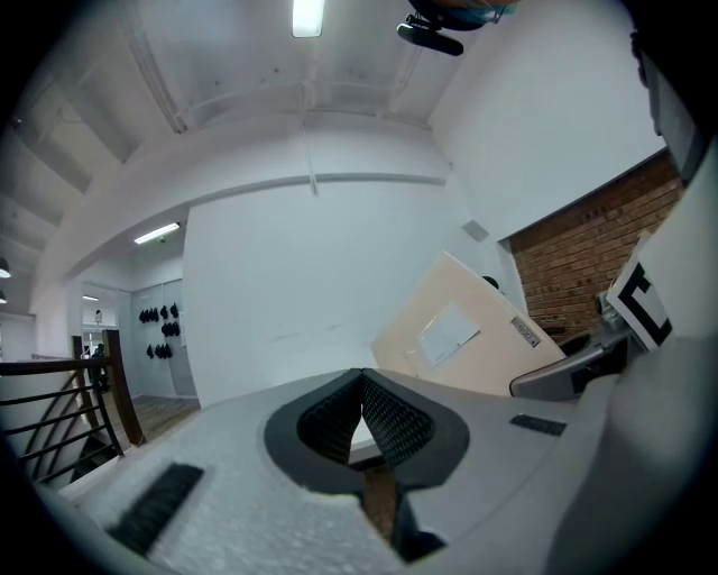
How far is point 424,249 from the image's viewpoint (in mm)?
1242

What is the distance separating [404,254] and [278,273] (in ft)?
2.869

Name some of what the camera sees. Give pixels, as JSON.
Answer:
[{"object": "package", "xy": [465, 338]}]

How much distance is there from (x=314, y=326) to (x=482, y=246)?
62.06 inches

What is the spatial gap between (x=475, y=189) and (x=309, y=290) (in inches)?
67.45

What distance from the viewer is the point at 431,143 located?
59.70 inches

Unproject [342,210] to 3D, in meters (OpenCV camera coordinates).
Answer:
(-0.121, -0.562, 1.187)

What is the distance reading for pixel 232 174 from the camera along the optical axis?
3.427 feet

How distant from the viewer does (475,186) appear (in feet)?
4.199

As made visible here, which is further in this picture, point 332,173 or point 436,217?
point 436,217

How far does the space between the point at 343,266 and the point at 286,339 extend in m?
0.582

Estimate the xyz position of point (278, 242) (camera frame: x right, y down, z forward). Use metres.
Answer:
(-0.539, -0.299, 1.056)

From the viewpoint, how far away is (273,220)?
1079mm

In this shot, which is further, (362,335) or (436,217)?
(436,217)

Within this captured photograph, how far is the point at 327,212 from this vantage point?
3.807 ft

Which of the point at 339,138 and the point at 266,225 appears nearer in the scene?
the point at 266,225

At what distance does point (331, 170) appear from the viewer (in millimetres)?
1191

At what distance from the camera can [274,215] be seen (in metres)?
1.088
